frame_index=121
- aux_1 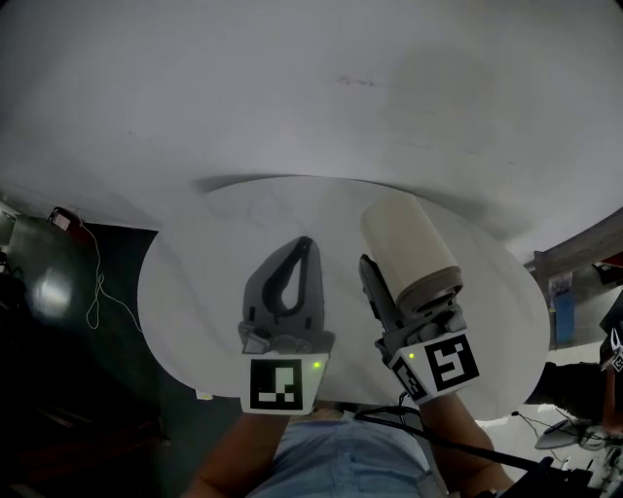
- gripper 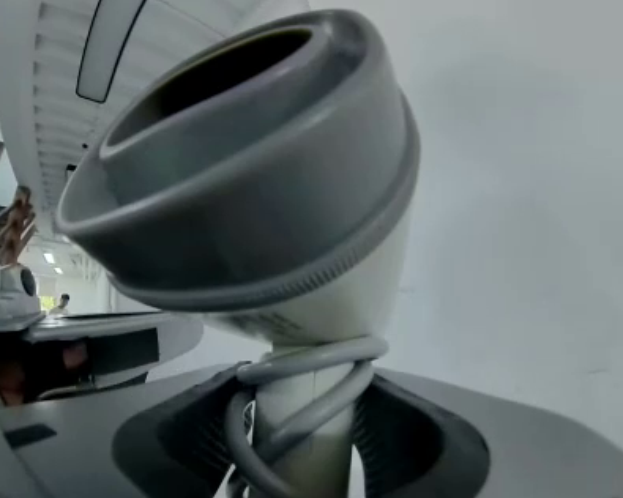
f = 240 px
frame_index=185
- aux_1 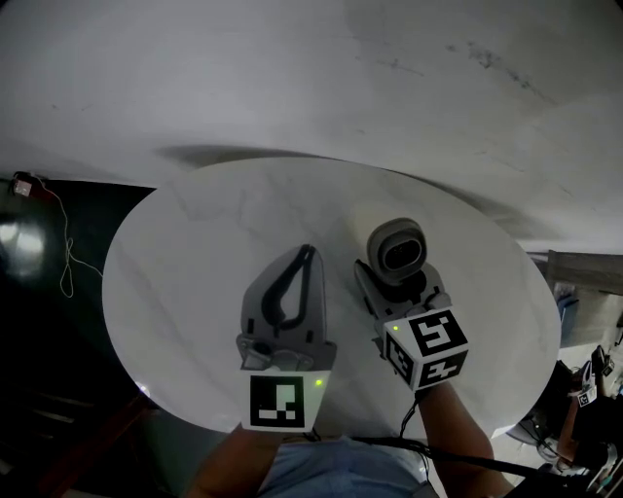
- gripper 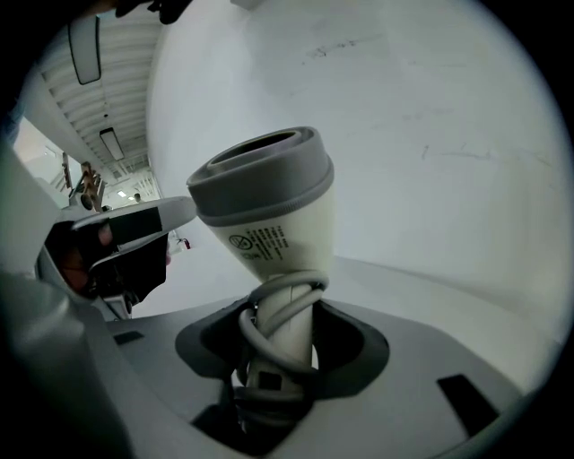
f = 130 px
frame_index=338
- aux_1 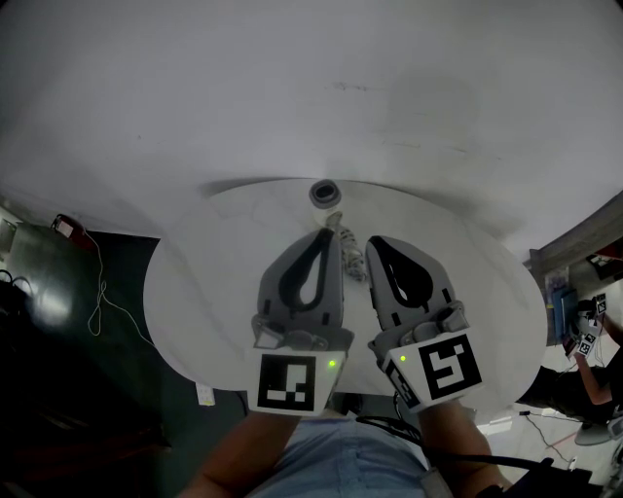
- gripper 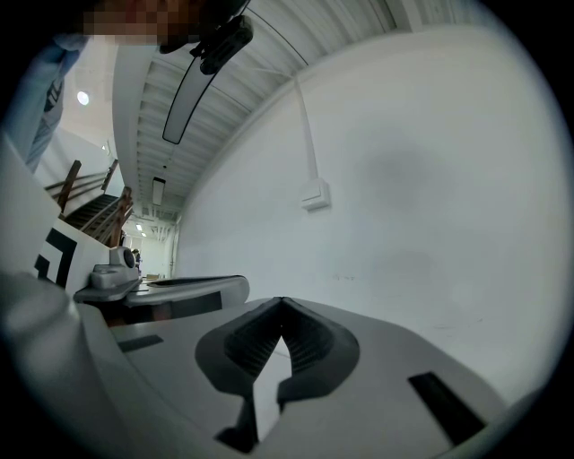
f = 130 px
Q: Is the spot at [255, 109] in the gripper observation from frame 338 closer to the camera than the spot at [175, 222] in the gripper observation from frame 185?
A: no
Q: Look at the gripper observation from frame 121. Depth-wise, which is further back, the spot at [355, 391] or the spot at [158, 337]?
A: the spot at [158, 337]
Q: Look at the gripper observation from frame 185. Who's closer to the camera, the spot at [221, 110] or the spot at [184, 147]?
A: the spot at [221, 110]
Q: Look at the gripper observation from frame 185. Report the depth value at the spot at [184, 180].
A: about 67.6 centimeters
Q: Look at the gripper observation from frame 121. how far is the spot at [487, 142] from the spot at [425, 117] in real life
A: about 11.2 centimeters
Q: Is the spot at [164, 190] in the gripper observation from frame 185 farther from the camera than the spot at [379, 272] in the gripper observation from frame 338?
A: yes
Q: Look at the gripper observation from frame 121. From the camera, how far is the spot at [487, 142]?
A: about 27.7 centimeters
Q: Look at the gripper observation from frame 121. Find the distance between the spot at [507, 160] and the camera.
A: about 26.0 centimeters
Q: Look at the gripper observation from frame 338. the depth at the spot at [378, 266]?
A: about 31.5 centimeters
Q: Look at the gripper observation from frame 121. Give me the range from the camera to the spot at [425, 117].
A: about 34.1 centimeters
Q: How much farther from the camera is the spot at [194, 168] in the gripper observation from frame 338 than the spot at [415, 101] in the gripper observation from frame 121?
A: 145.3 centimeters
